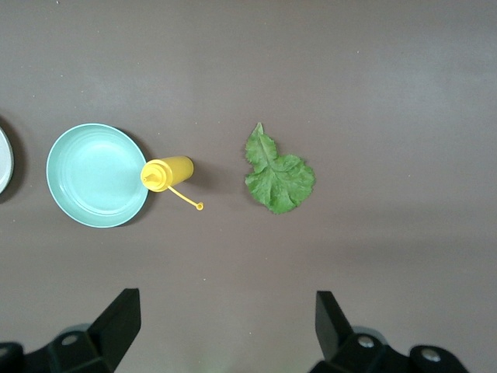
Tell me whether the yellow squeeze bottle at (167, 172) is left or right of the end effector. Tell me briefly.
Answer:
From the hand's current position, the yellow squeeze bottle at (167, 172) is to the left.
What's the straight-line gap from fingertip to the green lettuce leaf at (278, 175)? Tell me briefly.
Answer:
The green lettuce leaf at (278, 175) is located 41.2 cm from the end effector's fingertips.
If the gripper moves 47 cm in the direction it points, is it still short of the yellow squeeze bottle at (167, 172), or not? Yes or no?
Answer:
No.
